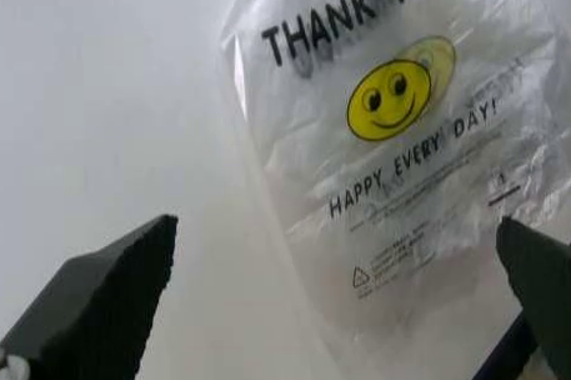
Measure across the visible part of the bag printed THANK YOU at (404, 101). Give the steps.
Real size ≈ 35.2 cm
Opposite edges: (259, 158), (568, 39)
Apparent size = √((568 − 259)² + (158 − 39)²) = 331 px
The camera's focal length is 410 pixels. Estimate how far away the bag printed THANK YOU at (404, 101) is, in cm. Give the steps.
Distance from the camera = focal length × real size ÷ apparent size = 410 × 35.2 ÷ 331 = 43.6 cm
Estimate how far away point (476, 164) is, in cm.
46.2
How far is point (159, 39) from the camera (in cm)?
39.2
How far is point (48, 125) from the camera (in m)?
0.357
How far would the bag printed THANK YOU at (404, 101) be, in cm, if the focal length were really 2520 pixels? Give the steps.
Distance from the camera = focal length × real size ÷ apparent size = 2520 × 35.2 ÷ 331 = 268.0 cm
